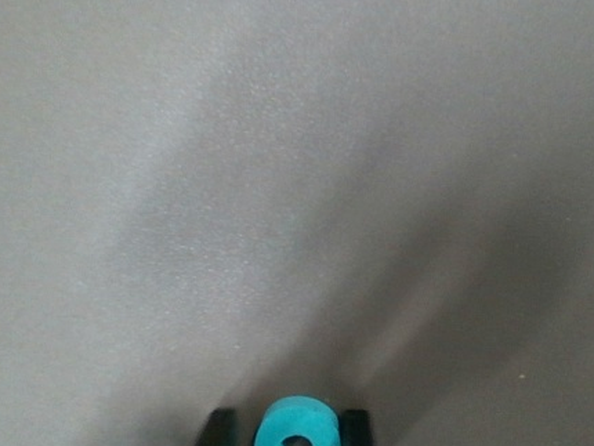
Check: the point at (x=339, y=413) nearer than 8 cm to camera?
No.
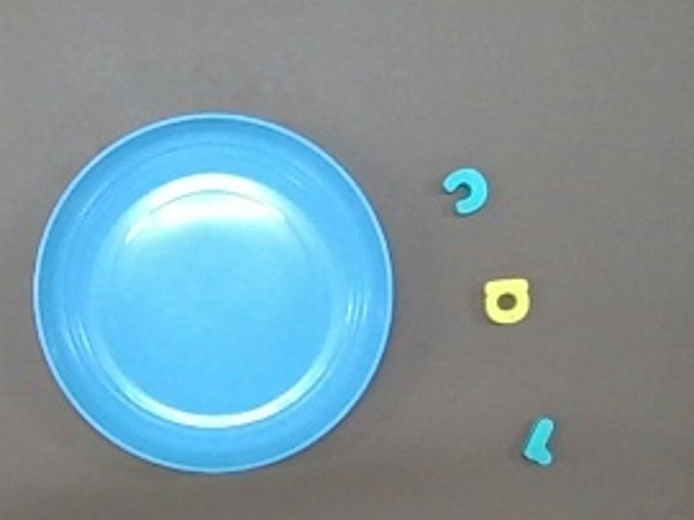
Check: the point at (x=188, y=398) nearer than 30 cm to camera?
No.
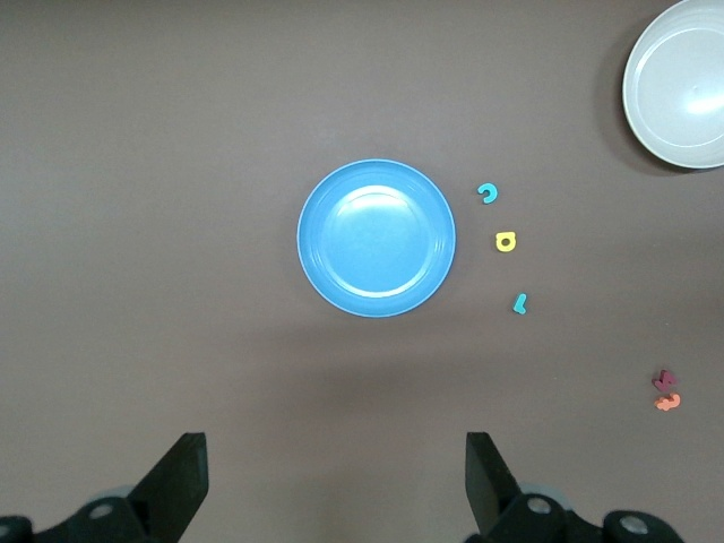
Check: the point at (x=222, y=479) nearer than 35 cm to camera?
No.
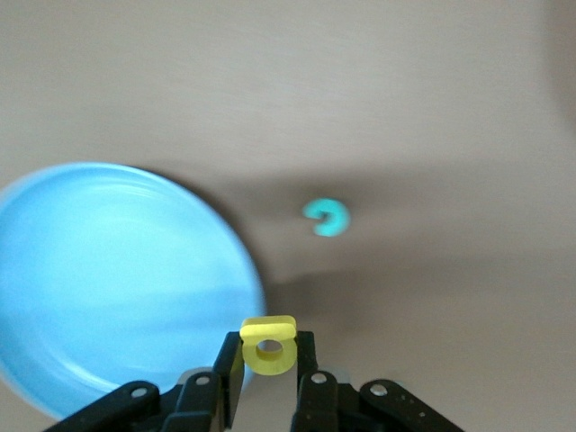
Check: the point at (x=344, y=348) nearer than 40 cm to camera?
Yes.
